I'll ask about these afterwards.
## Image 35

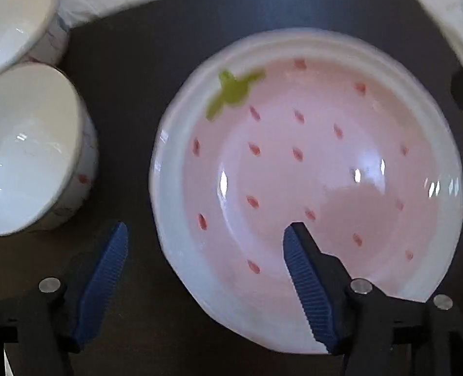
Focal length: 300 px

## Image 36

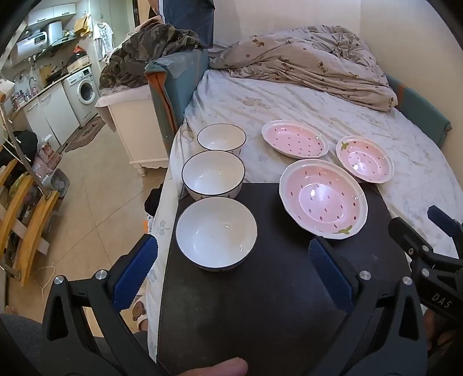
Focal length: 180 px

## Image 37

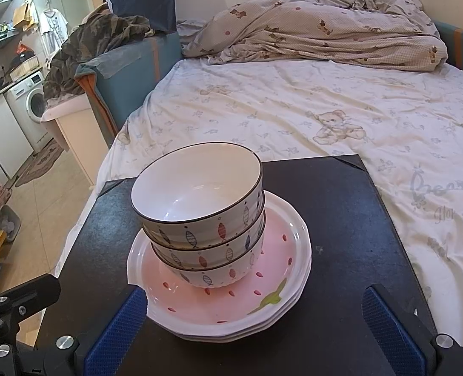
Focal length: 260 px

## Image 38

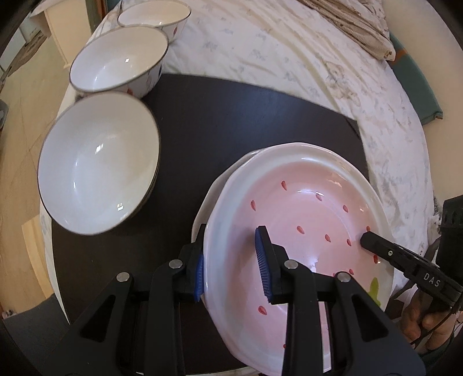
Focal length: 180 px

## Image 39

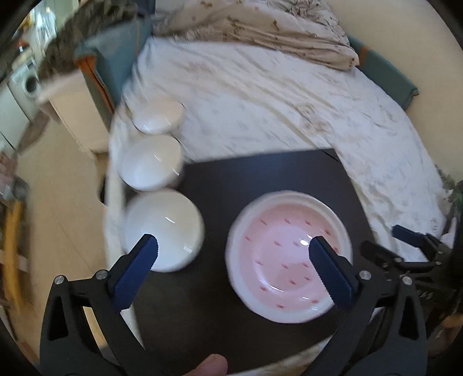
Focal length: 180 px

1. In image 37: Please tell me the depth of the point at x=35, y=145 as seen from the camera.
Around 2.202m.
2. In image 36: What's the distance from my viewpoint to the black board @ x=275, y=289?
I'd say 0.230m.
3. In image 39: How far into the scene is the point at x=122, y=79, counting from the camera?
0.403m, roughly.
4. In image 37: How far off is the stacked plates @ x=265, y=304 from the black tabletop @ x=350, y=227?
I get 0.162m.
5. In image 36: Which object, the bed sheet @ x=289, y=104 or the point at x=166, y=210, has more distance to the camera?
The bed sheet @ x=289, y=104 sits farther back.
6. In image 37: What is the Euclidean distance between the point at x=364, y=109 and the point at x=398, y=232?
Looks like 0.357m.
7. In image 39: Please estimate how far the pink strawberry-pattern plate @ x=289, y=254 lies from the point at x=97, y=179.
~1.003m
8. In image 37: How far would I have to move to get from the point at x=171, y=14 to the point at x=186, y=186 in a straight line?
Somewhere around 1.087m.
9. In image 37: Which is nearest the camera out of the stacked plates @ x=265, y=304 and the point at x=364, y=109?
The stacked plates @ x=265, y=304 is closer.
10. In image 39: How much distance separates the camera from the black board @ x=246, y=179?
That's 0.329m.
